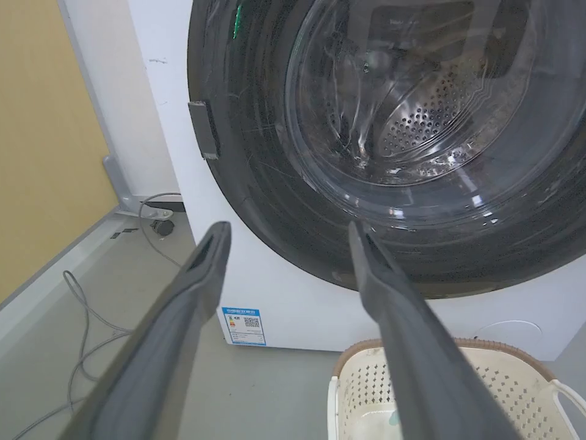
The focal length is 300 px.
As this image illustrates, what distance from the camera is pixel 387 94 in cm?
35.2

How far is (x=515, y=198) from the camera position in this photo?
0.335m

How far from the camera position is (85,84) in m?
0.853

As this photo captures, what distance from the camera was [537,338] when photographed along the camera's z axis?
47.9 cm

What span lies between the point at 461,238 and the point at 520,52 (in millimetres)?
212

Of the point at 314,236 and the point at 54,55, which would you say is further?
the point at 54,55

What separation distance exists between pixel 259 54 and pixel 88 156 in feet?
2.747

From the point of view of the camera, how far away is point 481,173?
372 millimetres

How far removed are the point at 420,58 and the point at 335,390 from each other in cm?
40.9

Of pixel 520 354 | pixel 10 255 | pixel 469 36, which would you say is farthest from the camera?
pixel 10 255

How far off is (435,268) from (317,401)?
0.332 metres

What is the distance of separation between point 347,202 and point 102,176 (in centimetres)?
88.4

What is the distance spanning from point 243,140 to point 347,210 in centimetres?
16.2

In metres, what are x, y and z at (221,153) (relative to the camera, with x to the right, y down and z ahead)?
(-0.081, -0.074, 0.333)

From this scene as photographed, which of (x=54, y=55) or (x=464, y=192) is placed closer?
(x=464, y=192)

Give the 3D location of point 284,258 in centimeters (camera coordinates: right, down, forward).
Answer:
(-1.2, 5.2, 40.5)

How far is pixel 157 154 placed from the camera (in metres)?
0.982

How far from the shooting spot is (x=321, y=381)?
1.826 ft

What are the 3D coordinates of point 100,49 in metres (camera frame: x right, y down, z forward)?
(-0.548, -0.485, 0.818)

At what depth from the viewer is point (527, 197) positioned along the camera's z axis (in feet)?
1.067

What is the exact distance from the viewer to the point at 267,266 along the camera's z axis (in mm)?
461

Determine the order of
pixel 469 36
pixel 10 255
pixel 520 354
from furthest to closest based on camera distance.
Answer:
1. pixel 10 255
2. pixel 520 354
3. pixel 469 36

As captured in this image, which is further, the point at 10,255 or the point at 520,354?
the point at 10,255
